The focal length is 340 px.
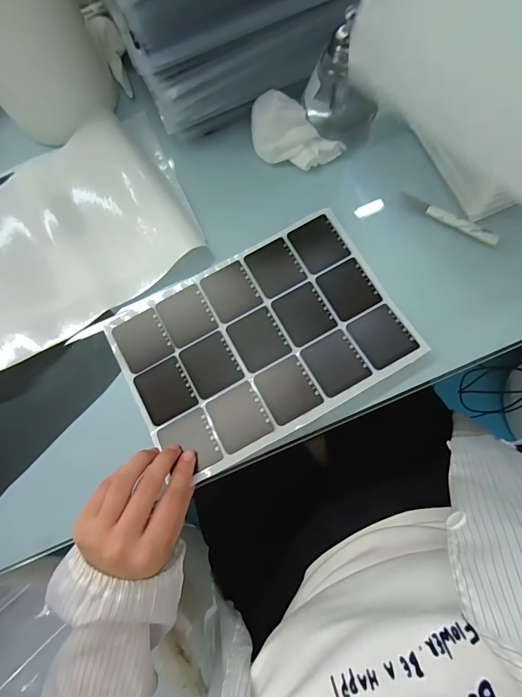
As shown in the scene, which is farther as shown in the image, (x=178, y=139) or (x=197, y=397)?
(x=178, y=139)

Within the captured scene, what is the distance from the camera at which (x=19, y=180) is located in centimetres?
38.8

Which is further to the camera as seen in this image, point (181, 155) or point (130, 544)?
point (181, 155)

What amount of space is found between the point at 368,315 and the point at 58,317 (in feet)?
1.04

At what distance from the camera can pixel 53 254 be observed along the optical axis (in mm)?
368

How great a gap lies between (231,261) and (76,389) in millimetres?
209

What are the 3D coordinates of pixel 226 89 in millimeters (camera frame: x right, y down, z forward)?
(-36, -271, 353)

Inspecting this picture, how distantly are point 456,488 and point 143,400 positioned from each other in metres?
0.30

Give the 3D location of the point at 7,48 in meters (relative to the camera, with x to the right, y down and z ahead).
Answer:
(-0.239, -0.282, 0.318)

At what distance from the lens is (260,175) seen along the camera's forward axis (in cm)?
38.1

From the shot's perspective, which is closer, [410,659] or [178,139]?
[410,659]

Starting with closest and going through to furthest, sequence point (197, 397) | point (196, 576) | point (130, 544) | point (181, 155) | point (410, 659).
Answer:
1. point (410, 659)
2. point (130, 544)
3. point (197, 397)
4. point (181, 155)
5. point (196, 576)

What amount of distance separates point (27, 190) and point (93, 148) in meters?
0.09

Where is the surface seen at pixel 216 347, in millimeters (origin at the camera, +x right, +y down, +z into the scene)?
(-45, -1, 341)

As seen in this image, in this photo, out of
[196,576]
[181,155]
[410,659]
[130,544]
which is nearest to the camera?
[410,659]

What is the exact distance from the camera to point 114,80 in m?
0.41

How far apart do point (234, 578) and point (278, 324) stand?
39.4cm

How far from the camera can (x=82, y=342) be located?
0.34 meters

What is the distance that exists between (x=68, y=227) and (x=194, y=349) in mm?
204

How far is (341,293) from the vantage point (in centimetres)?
34.6

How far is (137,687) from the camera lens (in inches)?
10.64

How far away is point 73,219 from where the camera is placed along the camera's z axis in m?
0.38

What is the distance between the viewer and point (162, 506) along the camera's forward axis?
0.26m
